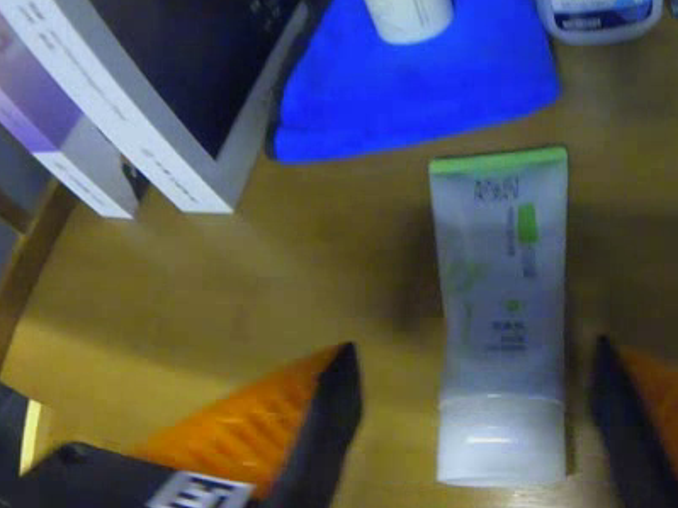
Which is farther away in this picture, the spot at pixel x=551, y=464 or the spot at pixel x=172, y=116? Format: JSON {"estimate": "spot at pixel x=172, y=116"}
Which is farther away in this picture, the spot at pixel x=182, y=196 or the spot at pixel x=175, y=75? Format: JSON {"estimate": "spot at pixel x=182, y=196"}
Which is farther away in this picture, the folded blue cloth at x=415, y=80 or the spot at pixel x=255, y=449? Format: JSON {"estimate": "folded blue cloth at x=415, y=80"}
